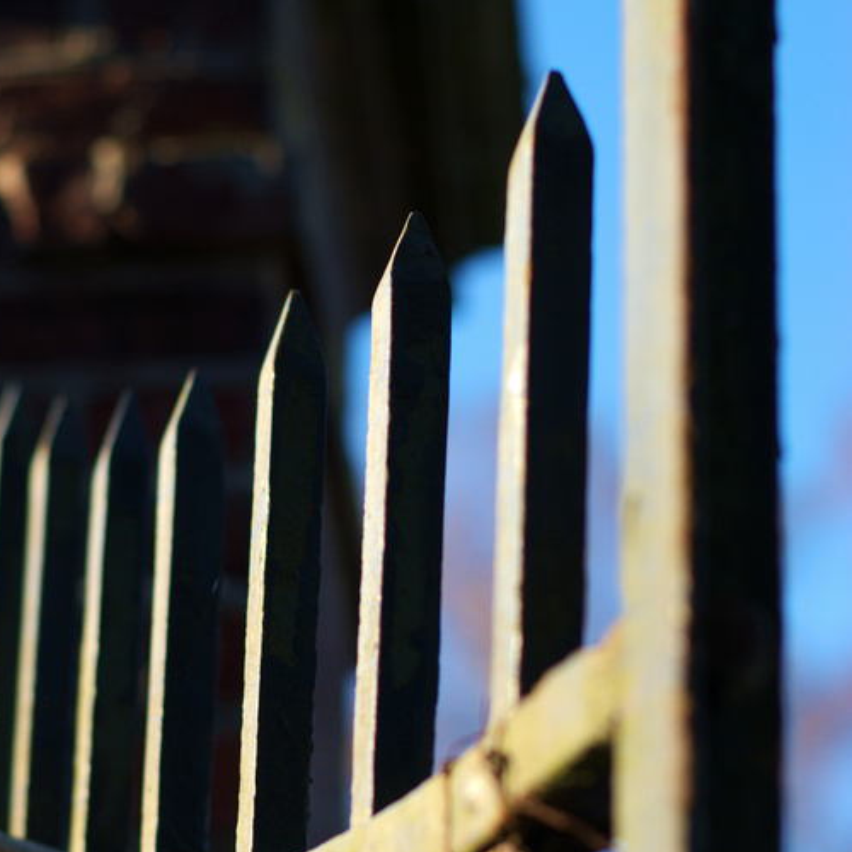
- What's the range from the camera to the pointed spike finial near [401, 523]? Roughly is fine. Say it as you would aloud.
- Thirty-nine inches
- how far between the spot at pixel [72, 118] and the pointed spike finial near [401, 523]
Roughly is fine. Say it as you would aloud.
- Thirty-seven inches
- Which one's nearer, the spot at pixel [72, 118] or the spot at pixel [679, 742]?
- The spot at pixel [679, 742]
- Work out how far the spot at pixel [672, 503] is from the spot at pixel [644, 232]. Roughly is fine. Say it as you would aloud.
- Four inches
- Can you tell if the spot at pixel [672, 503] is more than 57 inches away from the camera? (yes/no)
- No
